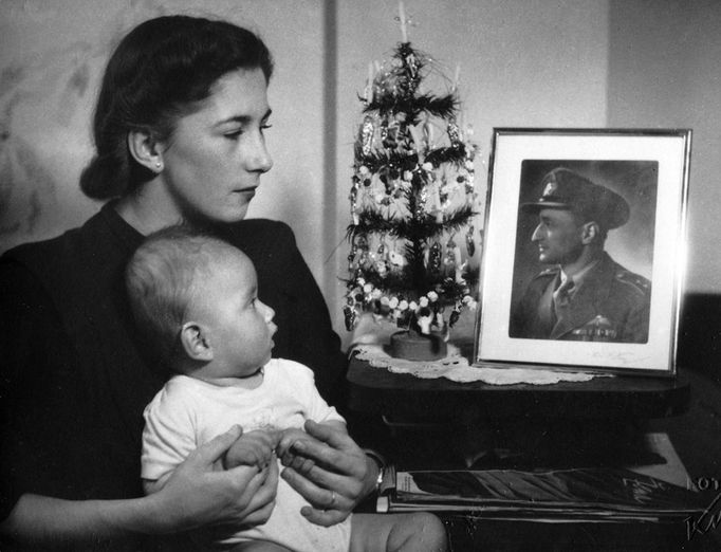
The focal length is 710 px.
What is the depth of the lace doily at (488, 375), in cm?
112.2
